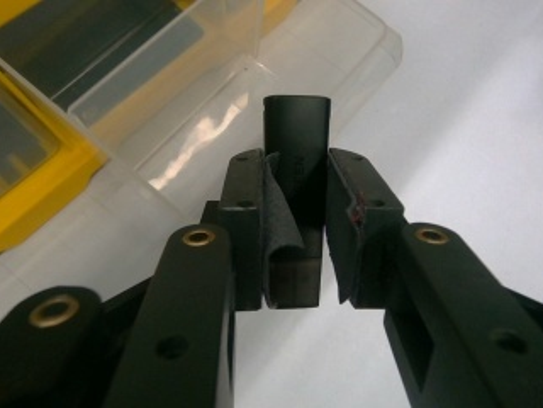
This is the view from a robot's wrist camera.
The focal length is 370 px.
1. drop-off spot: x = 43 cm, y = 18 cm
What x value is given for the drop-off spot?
43 cm
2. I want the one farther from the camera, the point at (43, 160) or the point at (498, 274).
point at (498, 274)
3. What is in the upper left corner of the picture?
It's a clear plastic container with yellow parts.
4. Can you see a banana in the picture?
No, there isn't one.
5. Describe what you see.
Your black gripper fingers are holding a dark cylindrical object above a white surface, beside a clear plastic container with yellow parts.
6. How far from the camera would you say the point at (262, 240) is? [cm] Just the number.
8.6
